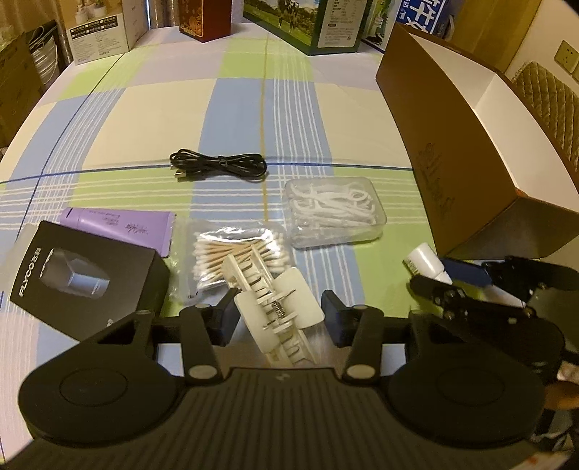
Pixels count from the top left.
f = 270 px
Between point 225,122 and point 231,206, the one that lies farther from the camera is point 225,122.
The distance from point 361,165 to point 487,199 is 15 cm.
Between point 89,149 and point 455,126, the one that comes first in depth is point 455,126.
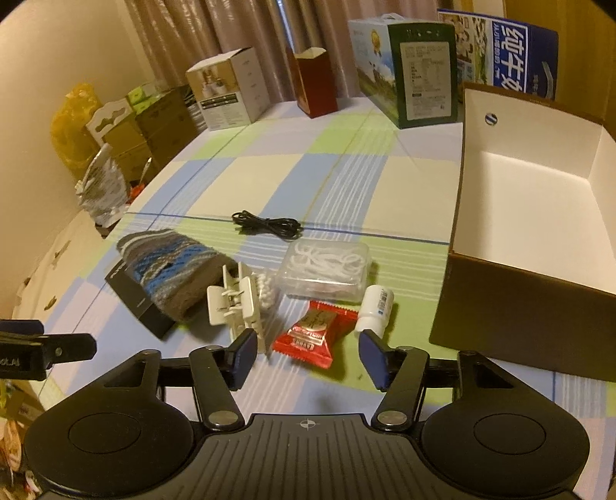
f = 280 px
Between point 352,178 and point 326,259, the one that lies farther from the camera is point 352,178.
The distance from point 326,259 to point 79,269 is 120 cm.
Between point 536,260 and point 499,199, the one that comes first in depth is point 536,260.
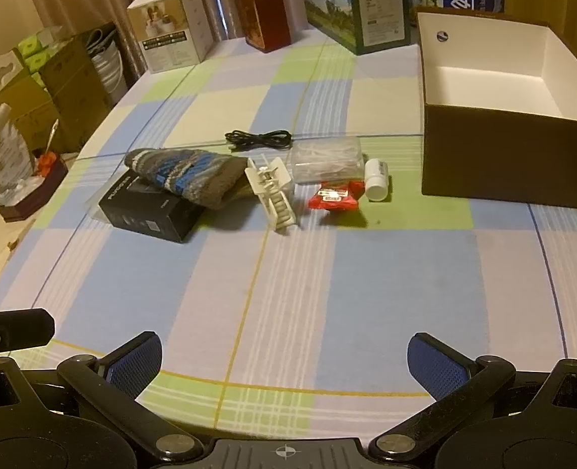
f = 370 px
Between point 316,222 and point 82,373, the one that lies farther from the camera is point 316,222.
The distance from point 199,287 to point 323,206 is 15 cm.
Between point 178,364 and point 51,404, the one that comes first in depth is point 51,404.
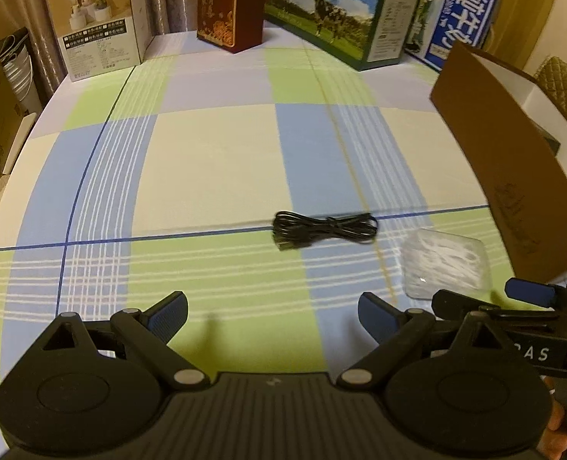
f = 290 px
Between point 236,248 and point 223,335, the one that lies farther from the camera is point 236,248.
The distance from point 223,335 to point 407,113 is 37 cm.
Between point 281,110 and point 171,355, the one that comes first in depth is point 171,355.
